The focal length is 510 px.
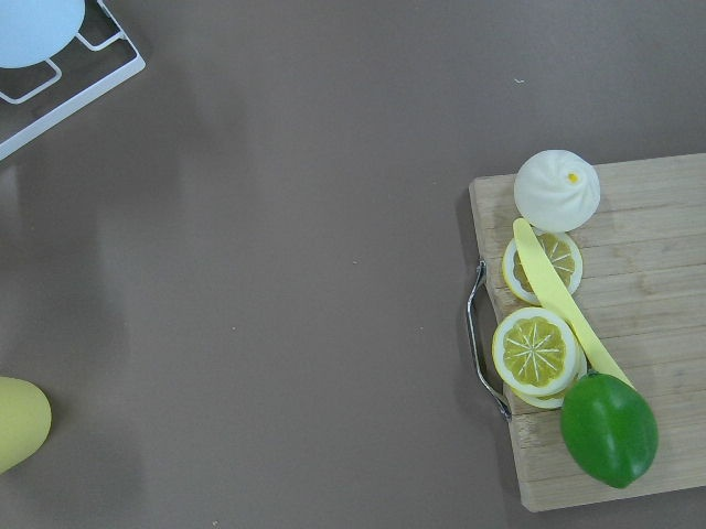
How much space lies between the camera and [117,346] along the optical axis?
14.36 inches

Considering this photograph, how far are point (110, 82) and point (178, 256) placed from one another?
148 mm

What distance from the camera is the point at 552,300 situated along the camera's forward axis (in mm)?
359

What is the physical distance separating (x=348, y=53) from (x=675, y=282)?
12.07 inches

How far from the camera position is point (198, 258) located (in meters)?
0.379

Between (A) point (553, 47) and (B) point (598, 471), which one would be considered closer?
(B) point (598, 471)

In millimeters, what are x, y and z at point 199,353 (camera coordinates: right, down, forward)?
(-110, 61, 366)

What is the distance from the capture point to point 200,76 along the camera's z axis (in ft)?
1.333

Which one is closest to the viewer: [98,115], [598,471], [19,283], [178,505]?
[598,471]

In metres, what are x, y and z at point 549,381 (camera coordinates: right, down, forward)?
(0.131, 0.076, 0.342)

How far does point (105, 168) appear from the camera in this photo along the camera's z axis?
0.389 metres

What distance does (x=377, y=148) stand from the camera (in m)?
0.400

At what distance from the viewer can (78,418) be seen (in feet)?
1.163

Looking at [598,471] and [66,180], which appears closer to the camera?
[598,471]

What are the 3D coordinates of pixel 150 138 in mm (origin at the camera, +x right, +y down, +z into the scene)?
(-156, -100, 395)

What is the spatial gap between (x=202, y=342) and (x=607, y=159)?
1.121 feet

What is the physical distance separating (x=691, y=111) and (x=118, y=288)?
470mm

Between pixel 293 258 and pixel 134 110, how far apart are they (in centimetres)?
17.2

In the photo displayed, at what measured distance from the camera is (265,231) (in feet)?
1.262

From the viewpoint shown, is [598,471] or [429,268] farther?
[429,268]

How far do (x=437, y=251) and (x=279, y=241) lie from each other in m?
0.119

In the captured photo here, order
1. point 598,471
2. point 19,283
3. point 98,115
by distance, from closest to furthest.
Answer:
point 598,471 → point 19,283 → point 98,115

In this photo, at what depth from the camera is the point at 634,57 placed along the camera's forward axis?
1.388 ft
